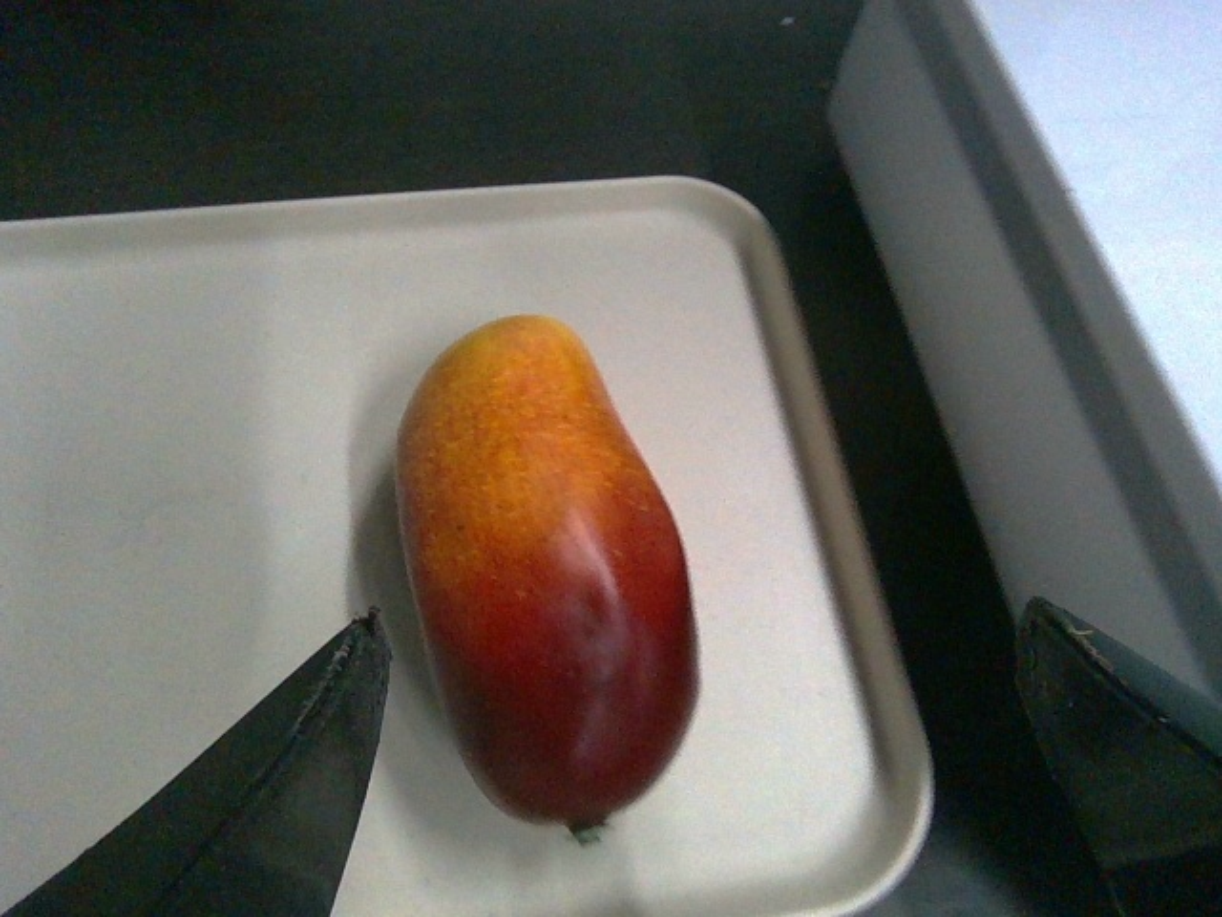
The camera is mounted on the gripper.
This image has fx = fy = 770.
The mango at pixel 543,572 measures 5.7 cm across.
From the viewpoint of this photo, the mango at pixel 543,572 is 15.3 cm away.
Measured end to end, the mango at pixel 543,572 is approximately 11.4 cm.
